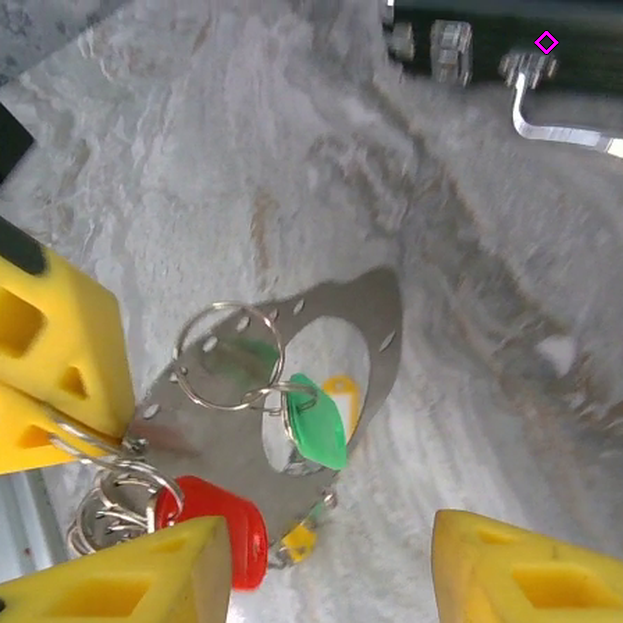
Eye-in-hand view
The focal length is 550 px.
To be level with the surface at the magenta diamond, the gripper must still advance 290 mm.
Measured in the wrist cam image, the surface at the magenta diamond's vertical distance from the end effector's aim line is 92 mm up.
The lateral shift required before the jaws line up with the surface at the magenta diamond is 130 mm to the right.
